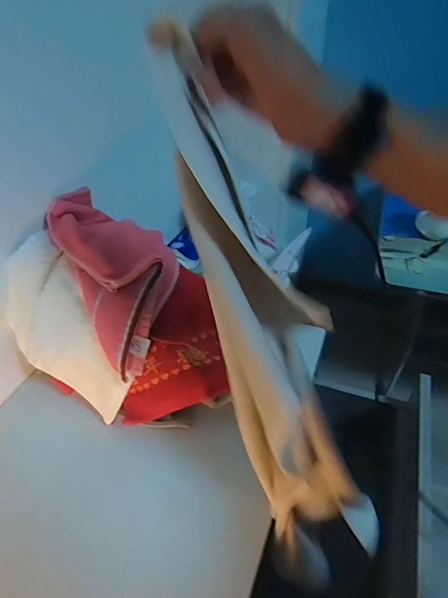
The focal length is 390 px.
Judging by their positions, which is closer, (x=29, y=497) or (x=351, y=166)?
(x=351, y=166)

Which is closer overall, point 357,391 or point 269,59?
point 269,59

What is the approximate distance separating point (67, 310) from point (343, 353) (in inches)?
48.54

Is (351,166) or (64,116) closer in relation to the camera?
(351,166)

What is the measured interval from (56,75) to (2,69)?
119 millimetres

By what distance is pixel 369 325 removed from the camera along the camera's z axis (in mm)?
1524

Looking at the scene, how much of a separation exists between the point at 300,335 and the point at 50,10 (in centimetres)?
89.8

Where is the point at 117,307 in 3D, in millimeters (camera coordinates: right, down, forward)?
(-166, 13, 599)

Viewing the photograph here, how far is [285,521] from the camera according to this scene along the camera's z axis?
527 millimetres

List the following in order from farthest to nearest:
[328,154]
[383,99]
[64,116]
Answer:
[64,116], [328,154], [383,99]

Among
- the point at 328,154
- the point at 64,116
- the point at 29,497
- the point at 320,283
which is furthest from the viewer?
the point at 320,283

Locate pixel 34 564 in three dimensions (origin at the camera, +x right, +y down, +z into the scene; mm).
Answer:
(-250, 350, 510)

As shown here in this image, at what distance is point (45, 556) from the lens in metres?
0.52

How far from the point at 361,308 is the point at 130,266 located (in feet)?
3.71

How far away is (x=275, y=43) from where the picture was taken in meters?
0.31

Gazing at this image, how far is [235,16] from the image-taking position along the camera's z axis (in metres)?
0.31

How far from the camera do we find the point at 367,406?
841 millimetres

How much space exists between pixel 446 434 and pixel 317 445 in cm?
82.0

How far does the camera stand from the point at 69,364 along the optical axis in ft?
2.12

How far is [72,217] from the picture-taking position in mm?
699

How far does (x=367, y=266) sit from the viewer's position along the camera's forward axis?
1054 millimetres

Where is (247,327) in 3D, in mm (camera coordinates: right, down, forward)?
(25, 29, 398)

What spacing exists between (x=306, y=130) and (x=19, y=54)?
92.5 centimetres
